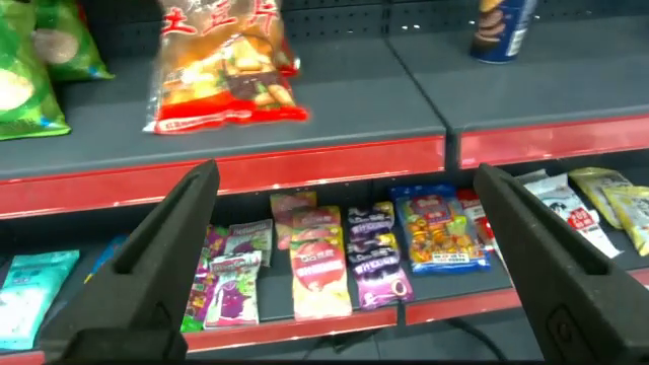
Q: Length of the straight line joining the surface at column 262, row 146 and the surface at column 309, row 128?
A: 59 mm.
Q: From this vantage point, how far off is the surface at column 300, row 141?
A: 356 mm.
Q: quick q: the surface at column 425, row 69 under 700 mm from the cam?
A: Yes.
